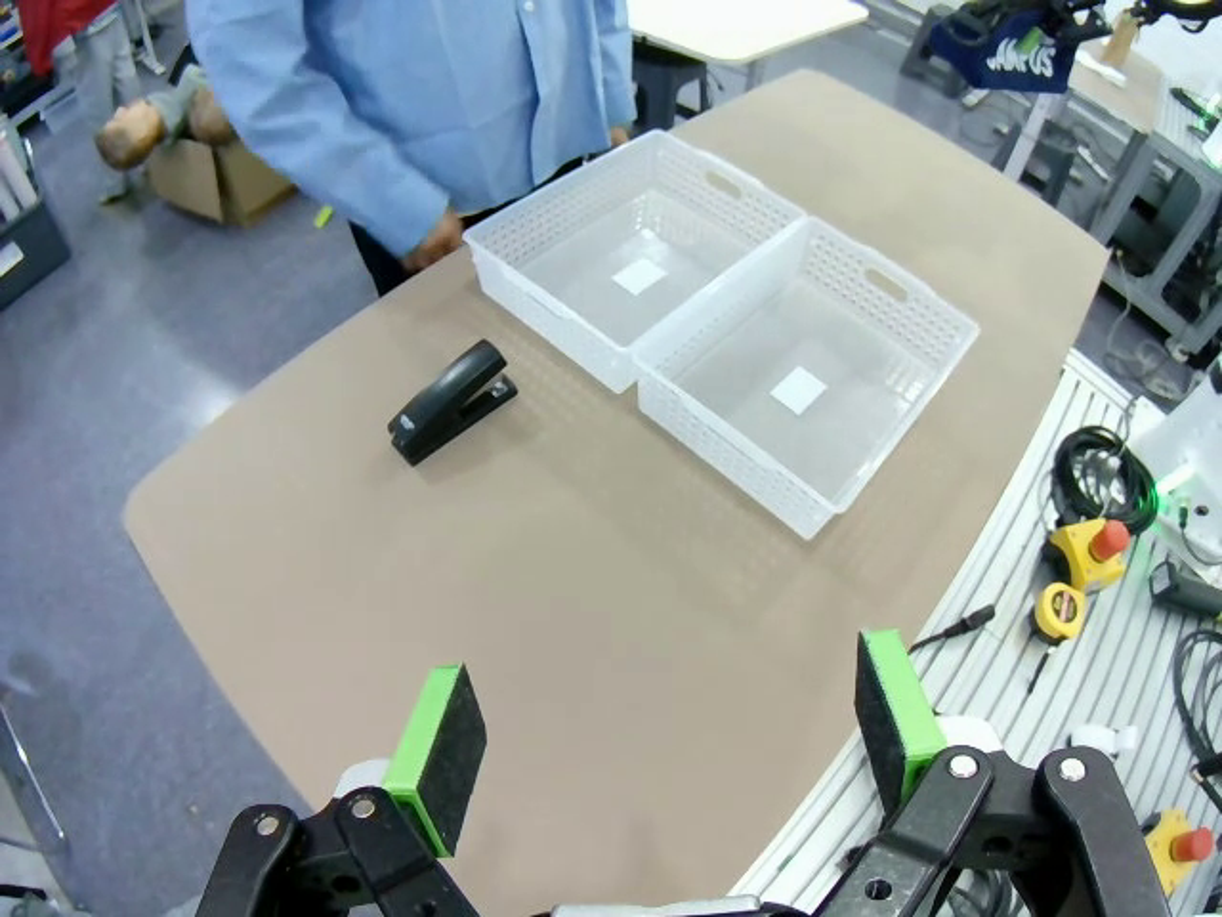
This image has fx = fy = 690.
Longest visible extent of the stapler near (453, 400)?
11.6 cm.
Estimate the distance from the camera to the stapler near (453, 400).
56.1 cm.
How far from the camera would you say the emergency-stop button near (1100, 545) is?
64.3 cm.
